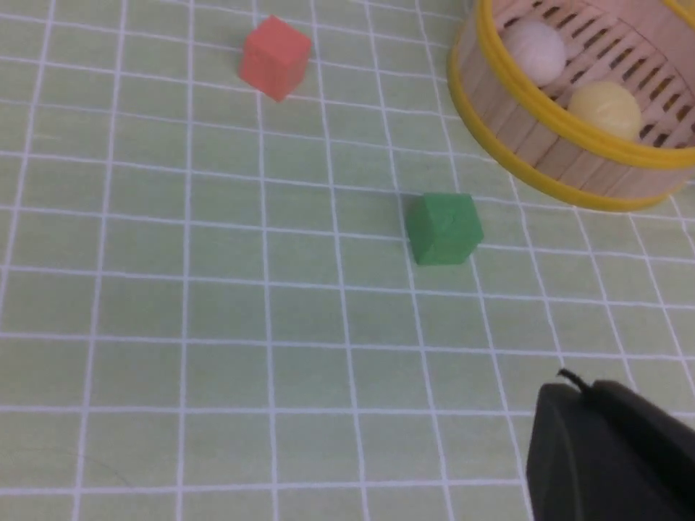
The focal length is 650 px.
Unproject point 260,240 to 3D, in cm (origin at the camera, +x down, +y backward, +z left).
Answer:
(-1.3, -42.9, 5.8)

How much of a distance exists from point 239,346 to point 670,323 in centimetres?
33.4

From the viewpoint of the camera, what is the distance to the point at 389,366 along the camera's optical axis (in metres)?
0.413

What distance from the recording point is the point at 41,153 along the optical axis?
414mm

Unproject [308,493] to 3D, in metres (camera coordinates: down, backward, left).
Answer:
(0.127, -0.355, 0.022)

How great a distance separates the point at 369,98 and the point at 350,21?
0.293ft

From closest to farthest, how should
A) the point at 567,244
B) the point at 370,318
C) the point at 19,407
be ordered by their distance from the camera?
the point at 19,407 → the point at 370,318 → the point at 567,244

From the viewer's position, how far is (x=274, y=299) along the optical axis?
0.410 meters

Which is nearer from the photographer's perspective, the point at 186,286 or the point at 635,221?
the point at 186,286

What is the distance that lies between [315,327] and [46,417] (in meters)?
0.160

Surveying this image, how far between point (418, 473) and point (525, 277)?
17.8cm

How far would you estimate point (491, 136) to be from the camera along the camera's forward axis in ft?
1.691

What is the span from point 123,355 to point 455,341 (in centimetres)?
21.2

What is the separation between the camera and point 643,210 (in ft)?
1.859

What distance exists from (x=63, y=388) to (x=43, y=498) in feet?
0.186

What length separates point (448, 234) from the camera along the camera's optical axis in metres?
0.437

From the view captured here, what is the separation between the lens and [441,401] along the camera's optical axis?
1.351 feet

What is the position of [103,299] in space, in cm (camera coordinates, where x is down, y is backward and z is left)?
(2.3, -37.7, 14.2)

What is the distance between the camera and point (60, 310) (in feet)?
1.203

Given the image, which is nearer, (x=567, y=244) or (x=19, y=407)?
(x=19, y=407)

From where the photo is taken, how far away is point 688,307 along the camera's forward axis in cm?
52.4

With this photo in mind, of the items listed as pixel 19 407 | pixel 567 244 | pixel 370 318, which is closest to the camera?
pixel 19 407

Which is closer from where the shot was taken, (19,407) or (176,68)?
(19,407)
